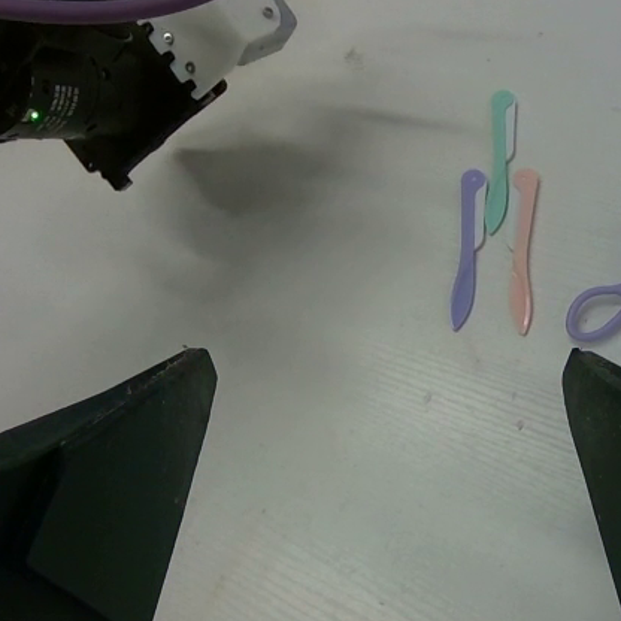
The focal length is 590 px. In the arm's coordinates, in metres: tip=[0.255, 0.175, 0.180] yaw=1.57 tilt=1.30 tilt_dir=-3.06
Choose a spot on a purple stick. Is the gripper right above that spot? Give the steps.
Purple stick: pixel (467, 254)
Going straight down, the gripper lands at: (490, 458)
Error right in the picture ≈ -0.005 m
Error up in the picture ≈ 0.118 m
Picture right, in the arm's axes = (cos(yaw), sin(yaw)) = (cos(1.57), sin(1.57)) = (0.001, 1.000)
Picture up, in the arm's axes = (-sin(yaw), cos(yaw)) = (-1.000, 0.001)
Move = error right × picture right + error up × picture up = -0.005 × (0.001, 1.000) + 0.118 × (-1.000, 0.001) = (-0.118, -0.005) m
Target = tip + move = (0.255, 0.175) + (-0.118, -0.005) = (0.137, 0.170) m
Length of the move = √((-0.118)² + (-0.005)²) = 0.118 m
Lined up (within 0.02 m)? 0.118 ≥ 0.02, so no
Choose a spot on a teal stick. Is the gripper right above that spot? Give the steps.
Teal stick: pixel (502, 164)
Going straight down, the gripper lands at: (490, 458)
Error right in the picture ≈ 0.021 m
Error up in the picture ≈ 0.177 m
Picture right, in the arm's axes = (cos(yaw), sin(yaw)) = (cos(1.57), sin(1.57)) = (0.001, 1.000)
Picture up, in the arm's axes = (-sin(yaw), cos(yaw)) = (-1.000, 0.001)
Move = error right × picture right + error up × picture up = 0.021 × (0.001, 1.000) + 0.177 × (-1.000, 0.001) = (-0.177, 0.021) m
Target = tip + move = (0.255, 0.175) + (-0.177, 0.021) = (0.078, 0.196) m
Length of the move = √((-0.177)² + 0.021²) = 0.178 m
Lined up (within 0.02 m)? 0.178 ≥ 0.02, so no
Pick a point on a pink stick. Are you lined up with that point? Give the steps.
Pink stick: pixel (523, 254)
Going straight down, the gripper lands at: (490, 458)
Error right in the picture ≈ 0.027 m
Error up in the picture ≈ 0.113 m
Picture right, in the arm's axes = (cos(yaw), sin(yaw)) = (cos(1.57), sin(1.57)) = (0.001, 1.000)
Picture up, in the arm's axes = (-sin(yaw), cos(yaw)) = (-1.000, 0.001)
Move = error right × picture right + error up × picture up = 0.027 × (0.001, 1.000) + 0.113 × (-1.000, 0.001) = (-0.113, 0.027) m
Target = tip + move = (0.255, 0.175) + (-0.113, 0.027) = (0.142, 0.202) m
Length of the move = √((-0.113)² + 0.027²) = 0.116 m
Lined up (within 0.02 m)? 0.116 ≥ 0.02, so no
